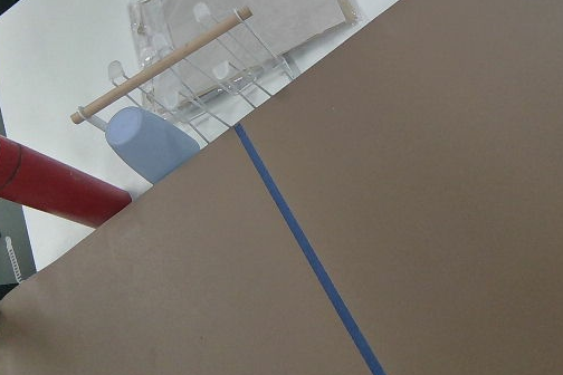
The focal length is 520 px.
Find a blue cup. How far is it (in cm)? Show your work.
Pixel: (152, 140)
Endpoints: (113, 116), (179, 166)
Size in the image = √((179 - 113)² + (166 - 116)²) = 83 px
Actual size ≈ 9.6 cm
Distance from the camera = focal length × actual size / size in the image = 520 × 9.6 / 83 = 60.1 cm
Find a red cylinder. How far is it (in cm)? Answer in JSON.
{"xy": [46, 192], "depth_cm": 60.3}
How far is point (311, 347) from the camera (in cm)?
48.2
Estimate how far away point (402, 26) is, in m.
0.60
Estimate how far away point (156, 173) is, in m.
0.63
